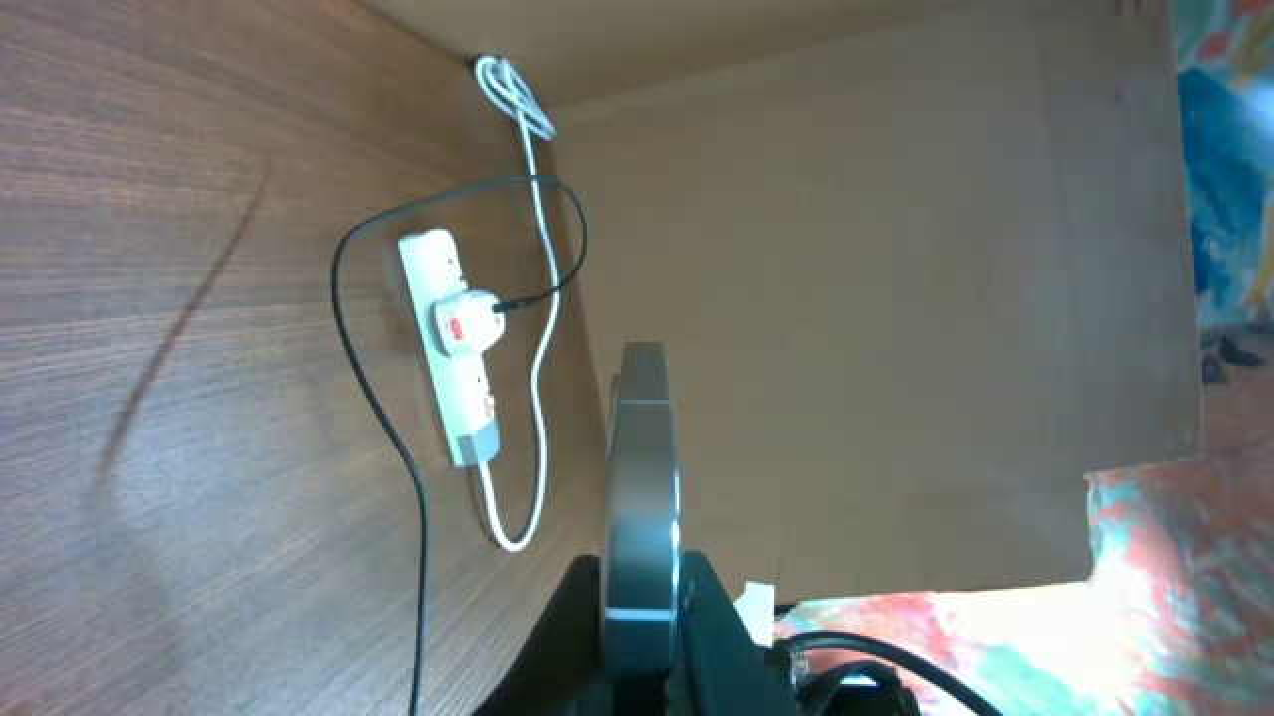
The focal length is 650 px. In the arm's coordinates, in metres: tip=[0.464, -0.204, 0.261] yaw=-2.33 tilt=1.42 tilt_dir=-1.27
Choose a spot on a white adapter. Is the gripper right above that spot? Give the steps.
White adapter: pixel (462, 327)
Where the gripper would land: left of the picture
Gap right in the picture ≈ 0.259 m
Gap up in the picture ≈ 0.278 m
Picture right, in the arm's axes = (cos(yaw), sin(yaw)) = (cos(-2.33), sin(-2.33)) = (-0.688, -0.725)
Picture up, in the arm's axes = (-sin(yaw), cos(yaw)) = (0.725, -0.688)
Move = gap right × picture right + gap up × picture up = 0.259 × (-0.688, -0.725) + 0.278 × (0.725, -0.688) = (0.023, -0.379) m
New position = tip + move = (0.464, -0.204) + (0.023, -0.379) = (0.487, -0.583) m
Length of the move = √(0.023² + (-0.379)²) = 0.380 m
Lined up (within 0.02 m)? 0.380 ≥ 0.02, so no
